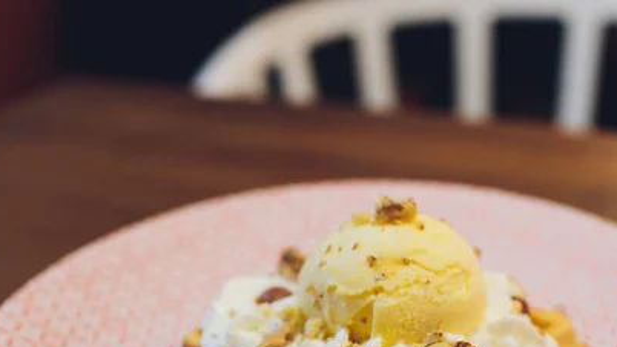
Question: the ice cream scoop how wide
Answer in mm. Number only.
Answer: 58

